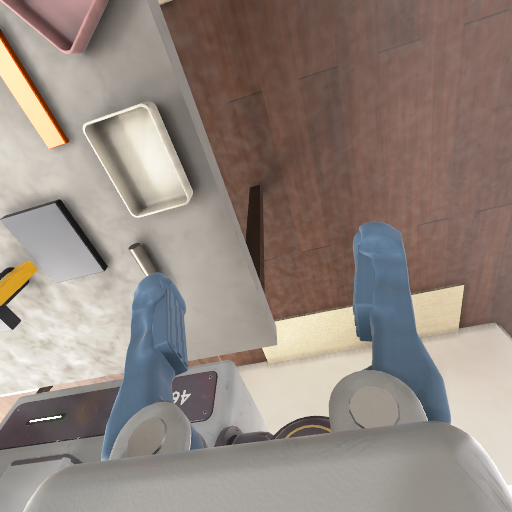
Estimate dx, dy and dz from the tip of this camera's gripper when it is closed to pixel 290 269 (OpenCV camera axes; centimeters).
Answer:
(16.7, 6.1, 132.6)

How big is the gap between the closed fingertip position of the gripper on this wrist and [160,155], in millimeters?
335

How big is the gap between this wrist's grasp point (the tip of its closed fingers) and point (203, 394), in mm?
232

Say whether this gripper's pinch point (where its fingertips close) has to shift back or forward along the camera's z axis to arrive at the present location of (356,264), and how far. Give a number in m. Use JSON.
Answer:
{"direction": "back", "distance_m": 0.024}

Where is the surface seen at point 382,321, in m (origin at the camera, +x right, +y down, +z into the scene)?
(0.033, 0.017, 0.077)

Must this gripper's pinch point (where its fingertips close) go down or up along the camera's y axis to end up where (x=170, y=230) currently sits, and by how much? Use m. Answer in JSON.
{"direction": "up", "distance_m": 0.046}

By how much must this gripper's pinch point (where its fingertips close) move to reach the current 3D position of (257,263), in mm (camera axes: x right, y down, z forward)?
(1, 14, 627)

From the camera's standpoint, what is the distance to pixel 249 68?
98.4 cm

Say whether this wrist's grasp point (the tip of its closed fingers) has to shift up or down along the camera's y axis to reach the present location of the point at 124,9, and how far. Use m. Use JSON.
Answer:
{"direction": "up", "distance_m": 0.269}

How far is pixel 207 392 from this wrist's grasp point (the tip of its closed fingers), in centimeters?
23.0

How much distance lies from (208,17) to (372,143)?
0.695m

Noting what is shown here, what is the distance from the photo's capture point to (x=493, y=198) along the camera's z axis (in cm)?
123.0

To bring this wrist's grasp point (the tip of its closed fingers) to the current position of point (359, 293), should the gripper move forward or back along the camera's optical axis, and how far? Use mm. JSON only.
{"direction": "back", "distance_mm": 37}

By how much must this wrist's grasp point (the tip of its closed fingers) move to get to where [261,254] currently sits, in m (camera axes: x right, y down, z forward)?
(0.012, -0.010, 0.685)

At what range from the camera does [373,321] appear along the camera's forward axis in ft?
0.261

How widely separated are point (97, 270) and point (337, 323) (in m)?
1.389

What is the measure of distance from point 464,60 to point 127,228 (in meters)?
1.179

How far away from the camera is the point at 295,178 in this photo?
1193 millimetres

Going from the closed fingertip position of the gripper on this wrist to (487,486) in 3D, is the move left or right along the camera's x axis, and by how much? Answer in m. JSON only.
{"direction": "right", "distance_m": 0.024}

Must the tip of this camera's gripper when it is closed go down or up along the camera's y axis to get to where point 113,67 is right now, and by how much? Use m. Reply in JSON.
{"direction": "up", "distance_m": 0.225}
